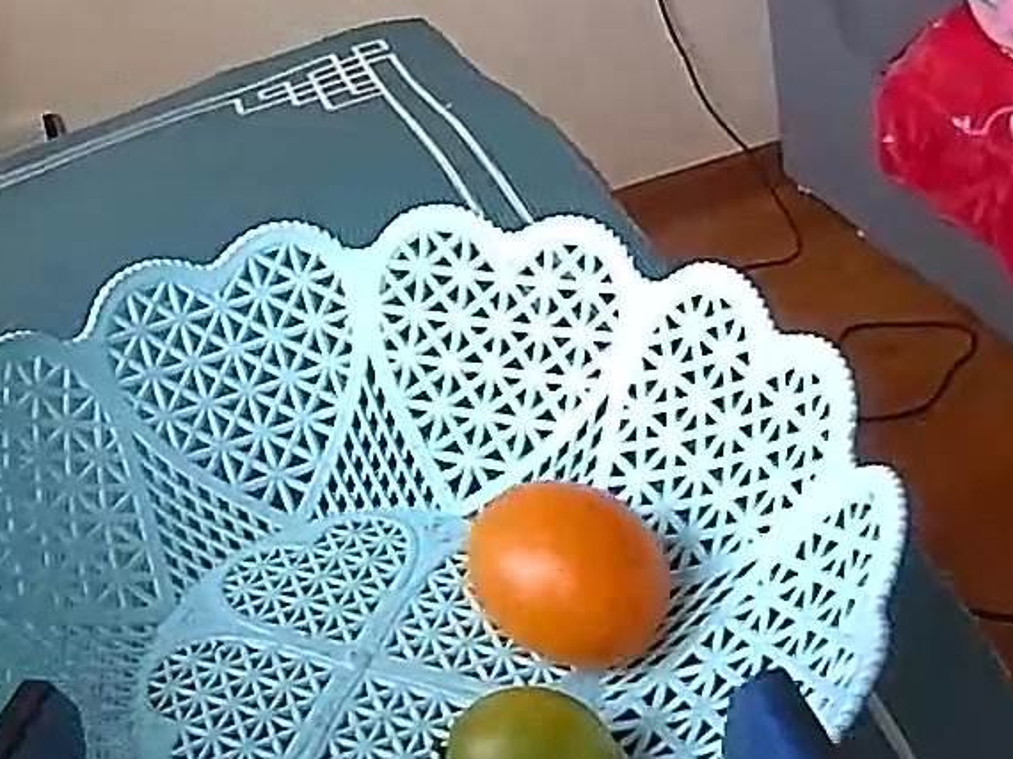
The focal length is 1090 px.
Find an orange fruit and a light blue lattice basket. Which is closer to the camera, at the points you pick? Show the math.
Orange fruit: at (567, 567), depth ≈ 21.0 cm
Light blue lattice basket: at (201, 511), depth ≈ 27.4 cm
Comparison: 21.0 < 27.4
Closer to the camera: orange fruit
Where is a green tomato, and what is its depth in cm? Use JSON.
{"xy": [526, 752], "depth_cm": 18.4}
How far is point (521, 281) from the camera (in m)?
0.276
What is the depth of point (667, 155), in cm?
173.2
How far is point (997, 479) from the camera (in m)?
1.137
